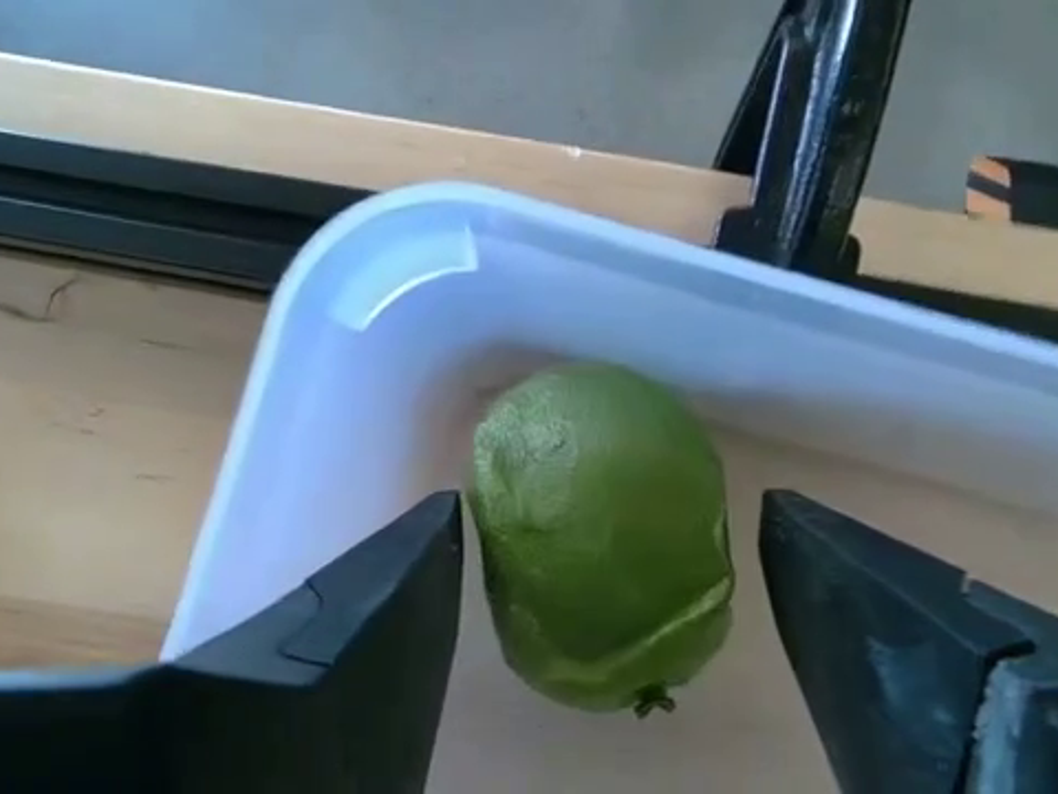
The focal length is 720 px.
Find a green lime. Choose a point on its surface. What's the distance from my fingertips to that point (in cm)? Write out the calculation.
Where the fingertips would meet: pixel (628, 522), depth ≈ 10.9 cm
Green lime: pixel (596, 495), depth ≈ 9.9 cm
Forward = object depth − fingertip depth = 9.9 − 10.9 = -1.0 cm
Right of the fingertips ≈ -0.5 cm
Down from the fingertips ≈ -0.5 cm
Straight-line distance = √(forward² + right² + down²) = √((-1.0)² + (-0.5)² + (-0.5)²) = 1.2 cm
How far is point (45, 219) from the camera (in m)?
0.138
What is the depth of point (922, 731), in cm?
6.7
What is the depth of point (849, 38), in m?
0.102
